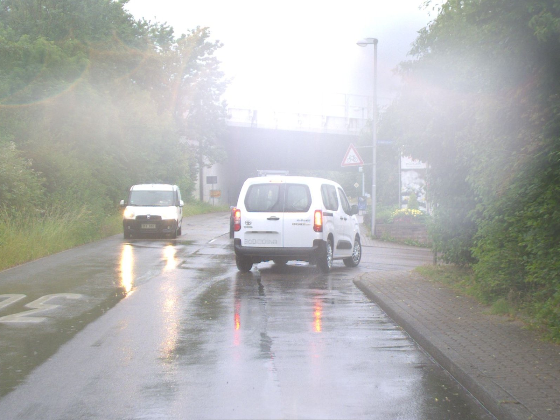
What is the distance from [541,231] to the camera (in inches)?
534

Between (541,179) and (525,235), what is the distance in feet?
5.47

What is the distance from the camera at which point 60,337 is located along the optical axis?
34.8 m

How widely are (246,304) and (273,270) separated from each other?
88 centimetres

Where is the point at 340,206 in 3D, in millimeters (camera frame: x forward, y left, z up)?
(21860, -1096, 69)

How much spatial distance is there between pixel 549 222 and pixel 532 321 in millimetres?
1061

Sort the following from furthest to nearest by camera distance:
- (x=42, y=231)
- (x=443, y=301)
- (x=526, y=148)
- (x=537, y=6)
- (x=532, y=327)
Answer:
(x=42, y=231) > (x=443, y=301) > (x=526, y=148) > (x=532, y=327) > (x=537, y=6)

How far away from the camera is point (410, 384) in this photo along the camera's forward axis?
9.53m

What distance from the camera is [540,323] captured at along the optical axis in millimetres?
12108

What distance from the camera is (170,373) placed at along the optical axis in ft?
32.9

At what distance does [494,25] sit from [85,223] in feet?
75.9

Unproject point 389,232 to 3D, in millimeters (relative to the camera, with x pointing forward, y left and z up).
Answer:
(38452, -3510, -731)

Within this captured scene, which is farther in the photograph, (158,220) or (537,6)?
(158,220)

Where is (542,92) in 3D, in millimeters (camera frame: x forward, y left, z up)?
(12746, -2791, 1240)

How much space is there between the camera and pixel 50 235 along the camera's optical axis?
2808cm

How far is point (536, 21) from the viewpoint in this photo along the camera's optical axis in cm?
1124

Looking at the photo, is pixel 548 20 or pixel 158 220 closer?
pixel 548 20

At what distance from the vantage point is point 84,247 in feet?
104

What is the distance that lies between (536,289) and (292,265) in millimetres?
9029

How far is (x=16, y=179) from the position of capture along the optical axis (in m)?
27.3

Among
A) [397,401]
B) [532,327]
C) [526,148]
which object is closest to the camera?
[397,401]

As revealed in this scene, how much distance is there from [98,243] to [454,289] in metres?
19.3

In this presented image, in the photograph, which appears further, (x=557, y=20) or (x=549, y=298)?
(x=549, y=298)
